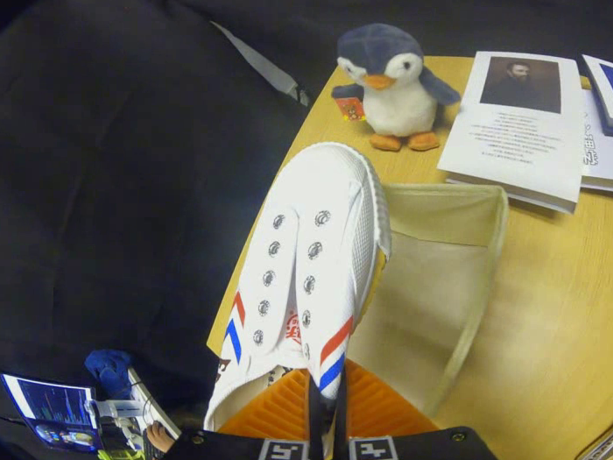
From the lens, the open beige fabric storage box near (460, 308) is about 30.2 cm away.
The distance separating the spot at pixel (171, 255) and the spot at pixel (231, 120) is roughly 56.3 cm.
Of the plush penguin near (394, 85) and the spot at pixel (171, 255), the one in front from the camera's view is the plush penguin near (394, 85).
